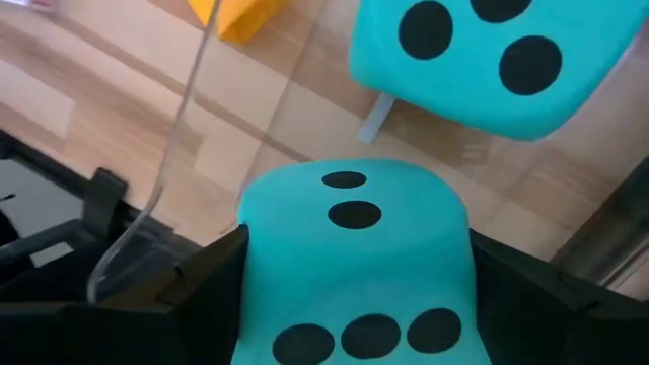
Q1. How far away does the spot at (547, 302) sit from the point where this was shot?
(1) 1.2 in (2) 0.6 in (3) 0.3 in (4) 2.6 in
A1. (4)

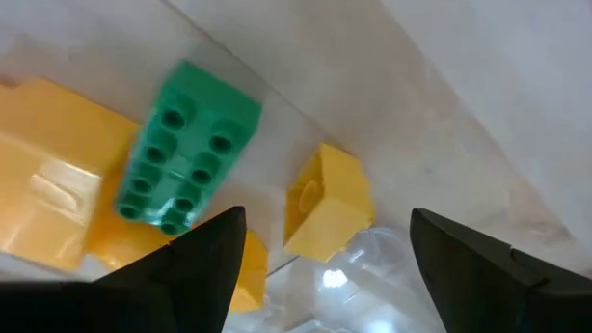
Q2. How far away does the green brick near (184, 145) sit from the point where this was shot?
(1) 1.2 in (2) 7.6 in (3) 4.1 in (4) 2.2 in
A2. (3)

